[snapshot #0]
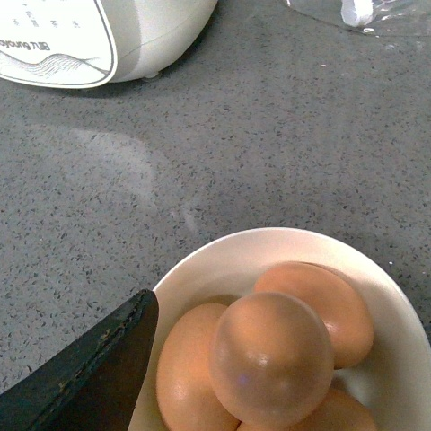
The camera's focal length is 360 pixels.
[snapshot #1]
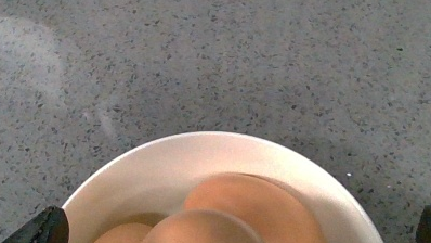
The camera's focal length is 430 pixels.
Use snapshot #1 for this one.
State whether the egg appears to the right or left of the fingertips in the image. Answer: right
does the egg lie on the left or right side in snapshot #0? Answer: right
